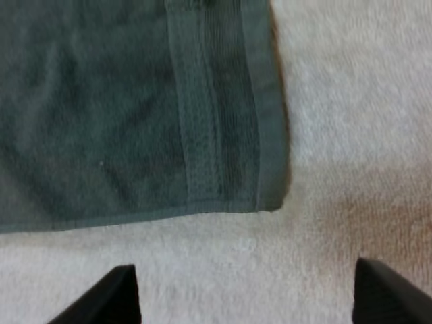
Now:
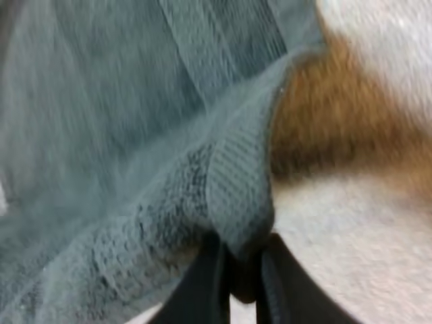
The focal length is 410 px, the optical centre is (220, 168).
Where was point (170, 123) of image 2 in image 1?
[145, 73]
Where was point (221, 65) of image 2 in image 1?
[201, 39]
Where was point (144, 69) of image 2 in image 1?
[134, 24]
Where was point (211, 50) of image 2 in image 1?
[197, 26]
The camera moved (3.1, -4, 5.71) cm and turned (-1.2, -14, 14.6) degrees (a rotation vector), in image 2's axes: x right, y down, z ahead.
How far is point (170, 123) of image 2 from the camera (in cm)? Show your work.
In image 1: (145, 73)
Lens distortion: small
Without the rotation = (145, 73) rotated by (1.2, 14, -14.6) degrees = (223, 75)
Shift in x = 223 - 170 = 53 px
Pixels from centre = 223 - 220 = 3 px
Depth = (focal length * move right - pixels from centre * move ahead) / shift = (410 * 3.1 - 3 * 5.71) / 53 = (1271 - 17.13) / 53 = 1253.87 / 53 = 23.7 cm
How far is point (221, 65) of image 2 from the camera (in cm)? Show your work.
In image 1: (201, 39)
Lens distortion: small
Without the rotation = (201, 39) rotated by (1.2, 14, -14.6) degrees = (267, 25)
Shift in x = 267 - 221 = 46 px
Pixels from centre = 267 - 220 = 47 px
Depth = (focal length * move right - pixels from centre * move ahead) / shift = (410 * 3.1 - 47 * 5.71) / 46 = (1271 - 268.37) / 46 = 1002.63 / 46 = 21.8 cm
